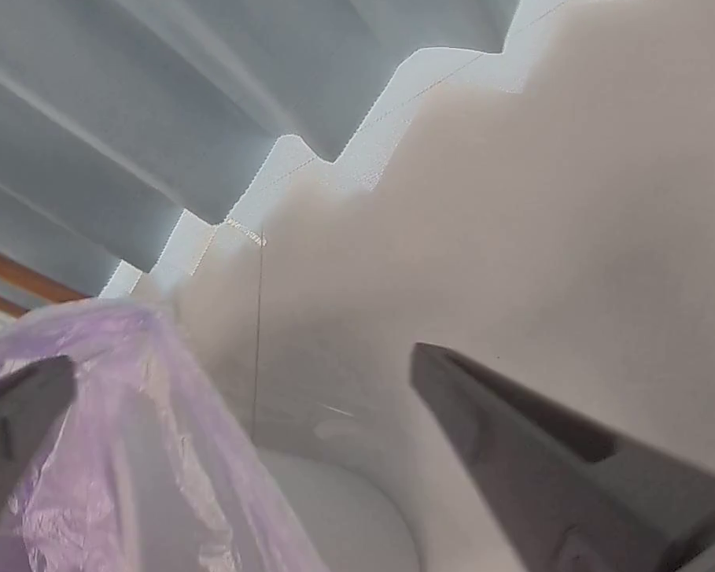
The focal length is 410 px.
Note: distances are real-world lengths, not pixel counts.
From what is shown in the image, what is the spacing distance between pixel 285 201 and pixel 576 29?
0.386 m

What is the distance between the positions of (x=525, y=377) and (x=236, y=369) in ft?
0.968

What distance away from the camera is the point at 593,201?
303mm

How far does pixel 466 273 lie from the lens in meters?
0.350

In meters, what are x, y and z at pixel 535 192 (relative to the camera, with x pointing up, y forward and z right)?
(0.069, 0.333, 0.150)

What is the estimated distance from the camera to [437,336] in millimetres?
351

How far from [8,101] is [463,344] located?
567 mm

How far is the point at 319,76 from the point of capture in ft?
1.253

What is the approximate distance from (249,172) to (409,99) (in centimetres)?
22.1

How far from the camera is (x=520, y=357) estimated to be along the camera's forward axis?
0.308 metres

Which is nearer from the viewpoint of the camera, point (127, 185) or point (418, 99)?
point (418, 99)

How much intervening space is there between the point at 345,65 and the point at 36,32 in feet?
1.109

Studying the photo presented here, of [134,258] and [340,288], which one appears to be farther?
[134,258]

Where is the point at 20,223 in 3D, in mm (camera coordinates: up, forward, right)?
(68, 507, -532)

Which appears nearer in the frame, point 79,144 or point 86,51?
point 86,51

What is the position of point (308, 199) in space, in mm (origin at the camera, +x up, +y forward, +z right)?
(104, 490, -58)

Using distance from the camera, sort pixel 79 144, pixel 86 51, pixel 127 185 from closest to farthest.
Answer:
pixel 86 51 < pixel 79 144 < pixel 127 185

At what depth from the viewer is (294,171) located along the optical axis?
0.522m

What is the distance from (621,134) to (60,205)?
633mm

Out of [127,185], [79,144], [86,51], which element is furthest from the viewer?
[127,185]

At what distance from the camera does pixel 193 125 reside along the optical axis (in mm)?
423

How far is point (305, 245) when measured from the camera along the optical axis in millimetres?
466

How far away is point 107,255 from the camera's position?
621 mm
